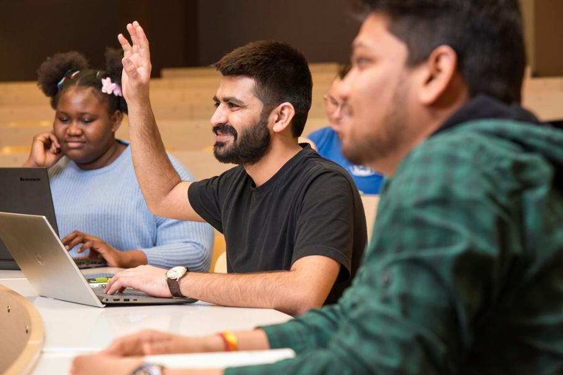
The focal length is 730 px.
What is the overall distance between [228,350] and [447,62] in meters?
0.44

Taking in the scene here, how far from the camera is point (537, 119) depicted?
0.76 meters

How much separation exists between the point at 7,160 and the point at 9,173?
67.8 inches

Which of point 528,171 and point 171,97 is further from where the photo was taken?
point 171,97

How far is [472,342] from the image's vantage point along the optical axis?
2.17 ft

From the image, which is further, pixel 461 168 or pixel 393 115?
pixel 393 115

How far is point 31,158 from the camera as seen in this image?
8.25 feet

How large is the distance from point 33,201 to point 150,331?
44.8 inches

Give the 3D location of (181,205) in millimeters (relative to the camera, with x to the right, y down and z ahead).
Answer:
(-263, 47, 1908)

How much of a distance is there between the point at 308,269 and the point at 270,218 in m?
0.28

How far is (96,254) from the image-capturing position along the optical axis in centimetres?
209

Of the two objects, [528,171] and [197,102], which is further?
[197,102]

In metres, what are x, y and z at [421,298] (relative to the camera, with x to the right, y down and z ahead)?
(0.12, 0.09, 0.62)

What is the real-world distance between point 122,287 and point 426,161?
3.30ft

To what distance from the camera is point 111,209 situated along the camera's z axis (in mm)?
2329

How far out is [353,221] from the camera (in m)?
1.56

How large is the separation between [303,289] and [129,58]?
74 centimetres

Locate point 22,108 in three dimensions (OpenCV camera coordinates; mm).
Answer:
(-1830, -556, 5155)

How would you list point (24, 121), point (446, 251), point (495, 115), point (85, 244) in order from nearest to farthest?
1. point (446, 251)
2. point (495, 115)
3. point (85, 244)
4. point (24, 121)

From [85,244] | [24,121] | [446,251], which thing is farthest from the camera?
[24,121]

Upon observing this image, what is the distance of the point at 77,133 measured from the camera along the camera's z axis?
2404mm

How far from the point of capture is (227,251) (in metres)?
1.80

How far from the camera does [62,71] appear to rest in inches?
101
